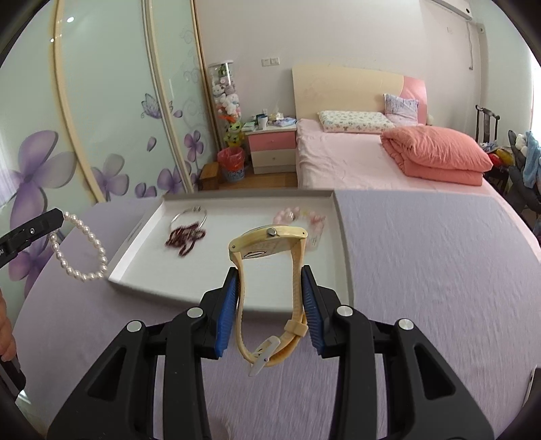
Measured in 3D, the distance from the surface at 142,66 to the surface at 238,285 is 1.54 m.
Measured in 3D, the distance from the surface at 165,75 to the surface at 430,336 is 1.82 m.
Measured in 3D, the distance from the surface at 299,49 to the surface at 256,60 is 0.44 m.
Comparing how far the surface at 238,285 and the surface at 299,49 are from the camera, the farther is the surface at 299,49.
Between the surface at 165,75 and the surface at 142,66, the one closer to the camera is the surface at 142,66.
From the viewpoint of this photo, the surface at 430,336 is 0.15 m away.
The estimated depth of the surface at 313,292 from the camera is 0.09 m.
